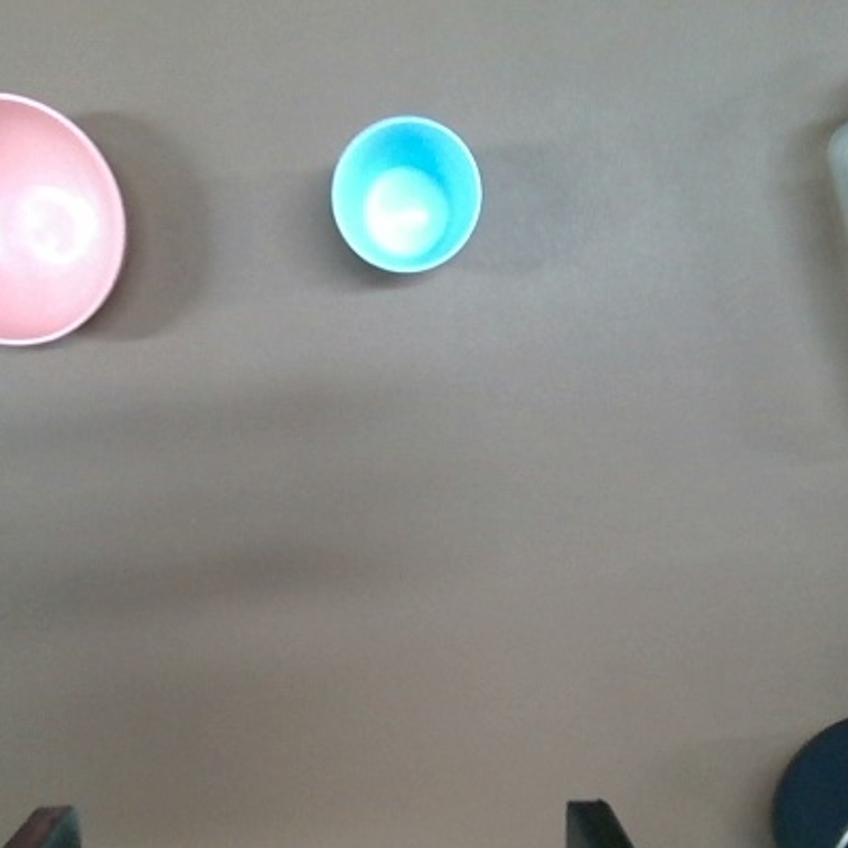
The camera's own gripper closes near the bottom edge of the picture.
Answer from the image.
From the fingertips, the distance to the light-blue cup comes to 42.3 centimetres.
